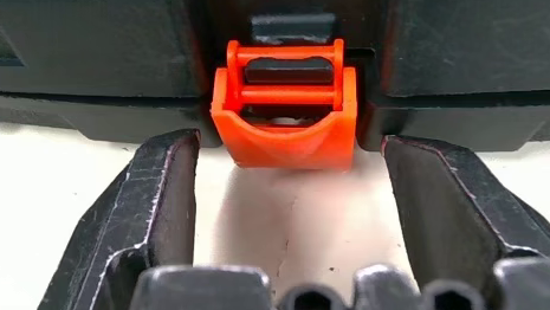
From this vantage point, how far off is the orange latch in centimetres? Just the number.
9.8
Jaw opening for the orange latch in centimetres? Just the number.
2.7
